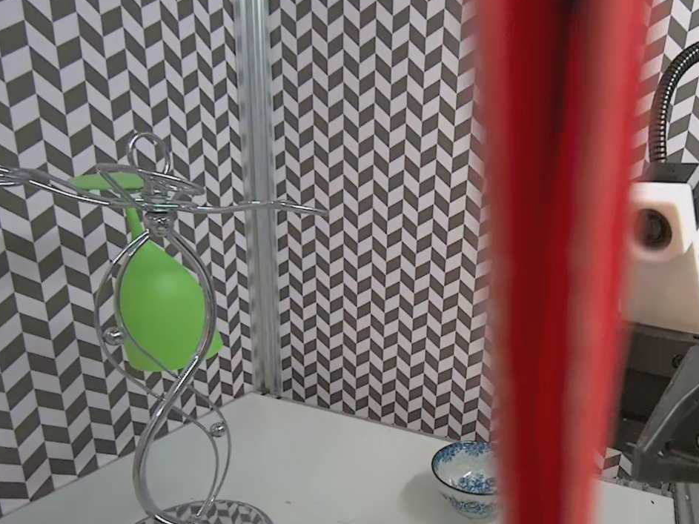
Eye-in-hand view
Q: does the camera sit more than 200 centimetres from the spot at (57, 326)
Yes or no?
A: No
